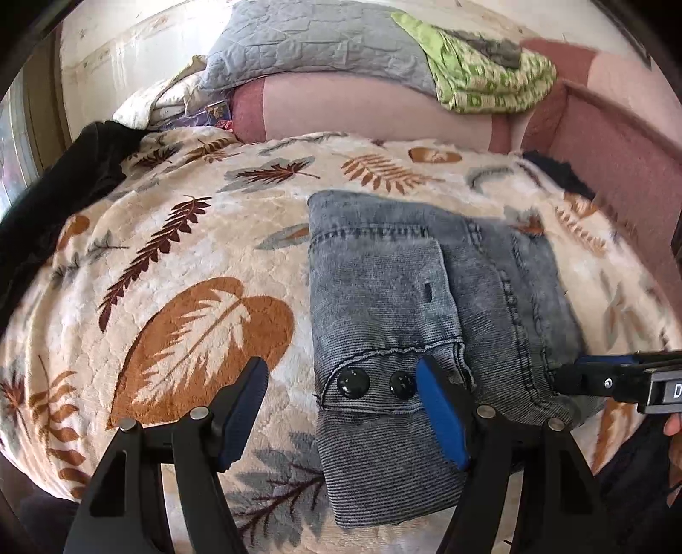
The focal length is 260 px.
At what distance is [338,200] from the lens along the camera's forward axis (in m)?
0.197

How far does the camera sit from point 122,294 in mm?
188

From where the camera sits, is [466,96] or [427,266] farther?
[466,96]

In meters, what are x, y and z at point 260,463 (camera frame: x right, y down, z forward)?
(-0.043, 0.092, 0.115)

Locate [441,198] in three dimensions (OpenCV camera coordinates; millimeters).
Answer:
(136, -126, 315)

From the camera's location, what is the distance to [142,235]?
0.823ft

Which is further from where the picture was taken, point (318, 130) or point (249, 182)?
point (318, 130)

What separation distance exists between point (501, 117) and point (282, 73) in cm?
62.2

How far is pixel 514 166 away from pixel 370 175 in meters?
0.434

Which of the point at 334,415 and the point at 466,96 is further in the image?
the point at 466,96

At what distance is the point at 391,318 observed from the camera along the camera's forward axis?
0.128 m

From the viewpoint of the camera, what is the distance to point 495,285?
14.0 centimetres

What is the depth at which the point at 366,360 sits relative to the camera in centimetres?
11.6

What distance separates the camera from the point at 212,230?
25.8 centimetres

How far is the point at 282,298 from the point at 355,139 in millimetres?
460

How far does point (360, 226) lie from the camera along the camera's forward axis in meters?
0.170

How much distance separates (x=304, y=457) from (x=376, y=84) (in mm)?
716
